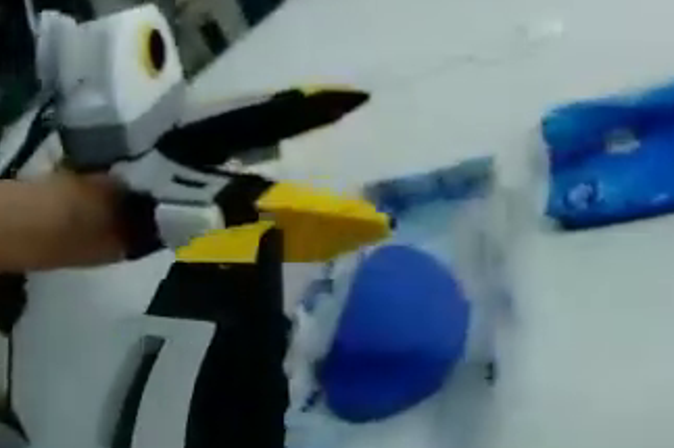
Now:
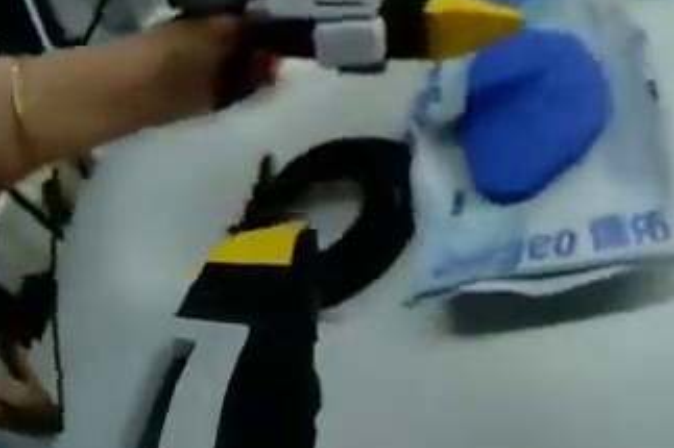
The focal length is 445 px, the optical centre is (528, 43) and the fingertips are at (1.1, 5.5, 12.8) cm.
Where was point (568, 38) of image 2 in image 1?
[446, 270]
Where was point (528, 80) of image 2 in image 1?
[396, 308]
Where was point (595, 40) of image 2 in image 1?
[474, 279]
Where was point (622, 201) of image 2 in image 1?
out of view
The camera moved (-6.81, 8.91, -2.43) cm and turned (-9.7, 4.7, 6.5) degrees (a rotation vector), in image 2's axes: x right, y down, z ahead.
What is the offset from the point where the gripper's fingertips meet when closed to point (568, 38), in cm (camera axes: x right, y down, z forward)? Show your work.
Match in image 1: (446, 270)
Lens distortion: too large to triangulate
Estimated depth ≈ 23.8 cm
Right of the camera = (x − centre x) × depth ÷ focal length = (568 − 528) × 23.8 ÷ 445 = 2.1 cm
Down from the camera = (y − centre y) × depth ÷ focal length = (38 − 43) × 23.8 ÷ 445 = -0.3 cm
Offset = (right, down, depth) − fingertips = (2.1, -0.3, 23.8) − (1.1, 5.5, 12.8) = (1.0, -5.8, 11.0) cm
Would the fingertips close on that exact spot? no
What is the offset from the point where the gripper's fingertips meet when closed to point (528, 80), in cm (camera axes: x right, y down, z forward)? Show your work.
Match in image 1: (396, 308)
Lens distortion: too large to triangulate
Estimated depth ≈ 22.5 cm
Right of the camera = (x − centre x) × depth ÷ focal length = (528 − 528) × 22.5 ÷ 445 = 0.0 cm
Down from the camera = (y − centre y) × depth ÷ focal length = (80 − 43) × 22.5 ÷ 445 = 1.9 cm
Offset = (right, down, depth) − fingertips = (0.0, 1.9, 22.5) − (1.1, 5.5, 12.8) = (-1.1, -3.6, 9.7) cm
Would the fingertips close on that exact spot? no
